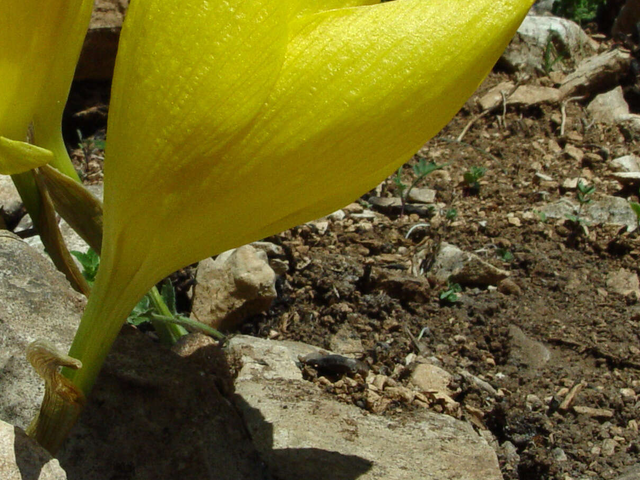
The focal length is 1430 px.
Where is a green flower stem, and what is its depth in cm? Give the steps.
Location: (92, 362)
Edge pixels: (45, 449), (107, 279)
Apparent size = √((107 − 45)² + (449 − 279)²) = 181 px
Physical size ≈ 2.9 cm
Distance from the camera = focal length × physical size / apparent size = 1430 × 2.9 / 181 = 22.9 cm
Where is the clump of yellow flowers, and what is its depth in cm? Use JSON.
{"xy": [192, 56], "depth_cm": 21.2}
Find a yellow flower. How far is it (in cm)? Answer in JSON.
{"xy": [272, 72], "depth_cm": 20.9}
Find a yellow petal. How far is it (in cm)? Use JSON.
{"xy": [316, 126], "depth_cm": 20.9}
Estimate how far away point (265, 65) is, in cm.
20.9
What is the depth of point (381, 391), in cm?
30.6
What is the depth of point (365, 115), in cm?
20.8
